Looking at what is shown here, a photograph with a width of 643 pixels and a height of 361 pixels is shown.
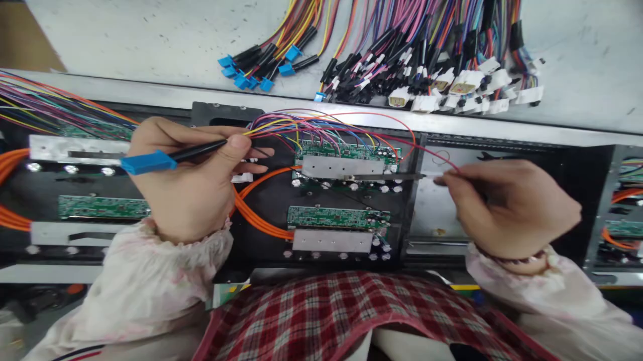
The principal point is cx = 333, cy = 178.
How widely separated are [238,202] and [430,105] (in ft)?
1.085

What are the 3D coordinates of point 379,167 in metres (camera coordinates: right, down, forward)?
(0.063, -0.021, 0.217)

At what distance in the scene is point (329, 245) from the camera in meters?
0.221

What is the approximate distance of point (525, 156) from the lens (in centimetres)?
37.2

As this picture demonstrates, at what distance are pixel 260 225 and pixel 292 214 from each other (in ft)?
0.156

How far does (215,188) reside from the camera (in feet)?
0.411

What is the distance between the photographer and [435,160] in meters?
0.368

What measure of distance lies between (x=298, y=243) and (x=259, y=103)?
25.9 cm

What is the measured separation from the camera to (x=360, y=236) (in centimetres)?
22.6

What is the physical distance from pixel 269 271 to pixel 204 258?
5.61 inches

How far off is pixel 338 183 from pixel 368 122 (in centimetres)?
13.4

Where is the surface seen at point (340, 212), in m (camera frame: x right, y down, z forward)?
(0.010, 0.071, 0.251)

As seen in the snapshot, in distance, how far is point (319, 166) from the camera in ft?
0.688

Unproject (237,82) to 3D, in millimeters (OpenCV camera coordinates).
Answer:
(-138, -186, 227)

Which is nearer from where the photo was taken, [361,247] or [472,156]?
[361,247]

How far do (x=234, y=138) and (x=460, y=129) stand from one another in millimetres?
315

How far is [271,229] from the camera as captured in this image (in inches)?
8.79

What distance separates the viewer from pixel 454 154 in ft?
1.224

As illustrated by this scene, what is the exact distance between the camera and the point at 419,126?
0.804 feet

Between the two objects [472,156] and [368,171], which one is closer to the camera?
[368,171]
